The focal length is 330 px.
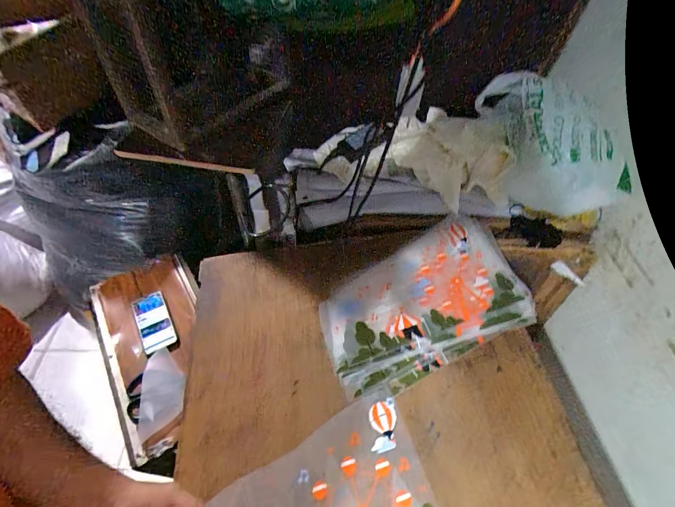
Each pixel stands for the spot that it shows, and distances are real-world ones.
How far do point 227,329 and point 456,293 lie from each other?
441mm

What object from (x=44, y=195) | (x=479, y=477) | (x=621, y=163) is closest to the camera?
(x=479, y=477)

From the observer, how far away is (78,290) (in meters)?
1.305

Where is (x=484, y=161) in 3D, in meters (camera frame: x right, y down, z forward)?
(0.337, -0.211, 0.747)

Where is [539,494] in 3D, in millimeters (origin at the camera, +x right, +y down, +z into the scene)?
(291, 347, 468)

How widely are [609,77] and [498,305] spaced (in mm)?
531

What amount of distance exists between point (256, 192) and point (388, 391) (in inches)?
42.53

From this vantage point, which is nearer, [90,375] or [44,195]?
[44,195]

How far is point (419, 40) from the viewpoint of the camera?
0.394m

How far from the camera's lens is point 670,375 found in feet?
2.090

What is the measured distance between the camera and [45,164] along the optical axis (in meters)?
0.928

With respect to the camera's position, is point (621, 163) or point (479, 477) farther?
point (621, 163)

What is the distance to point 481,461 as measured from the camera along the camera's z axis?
1.614 feet

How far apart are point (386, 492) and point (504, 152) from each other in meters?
0.708

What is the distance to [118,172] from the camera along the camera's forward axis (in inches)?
40.32

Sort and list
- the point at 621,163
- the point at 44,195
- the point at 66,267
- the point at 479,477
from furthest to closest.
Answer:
the point at 66,267
the point at 44,195
the point at 621,163
the point at 479,477

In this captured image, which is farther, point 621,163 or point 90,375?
point 90,375

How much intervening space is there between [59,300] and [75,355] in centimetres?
23.0

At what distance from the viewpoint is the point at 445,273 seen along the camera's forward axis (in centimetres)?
66.5

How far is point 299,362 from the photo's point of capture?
55.7 cm

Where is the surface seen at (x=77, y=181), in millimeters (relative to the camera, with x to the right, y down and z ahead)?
(-786, -217, 985)

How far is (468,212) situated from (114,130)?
1000mm

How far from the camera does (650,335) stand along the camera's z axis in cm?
67.3
